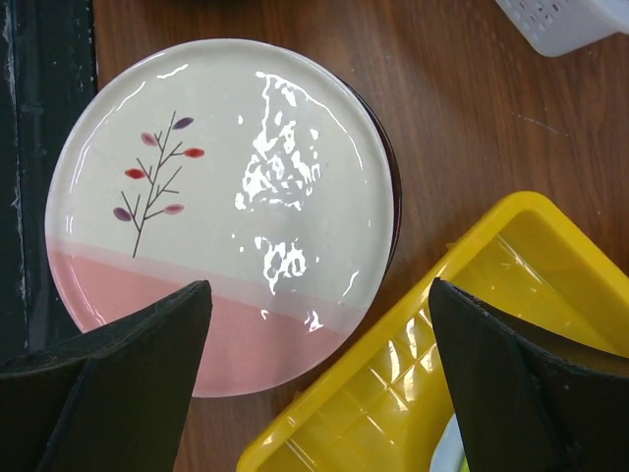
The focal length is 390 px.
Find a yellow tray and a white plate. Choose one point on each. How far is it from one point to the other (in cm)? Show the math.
Yellow tray: pixel (376, 412), depth ≈ 27.7 cm
White plate: pixel (269, 201), depth ≈ 22.5 cm
Gap in the image plane ≈ 16.2 cm
Depth gap = 27.7 - 22.5 = 5.2 cm
Straight-line distance = sqrt(gap in the image plane^2 + depth gap^2) = sqrt(16.2^2 + 5.2^2) = 17.0 cm
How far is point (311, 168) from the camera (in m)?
0.223
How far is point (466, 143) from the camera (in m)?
0.288
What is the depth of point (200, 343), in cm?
13.6
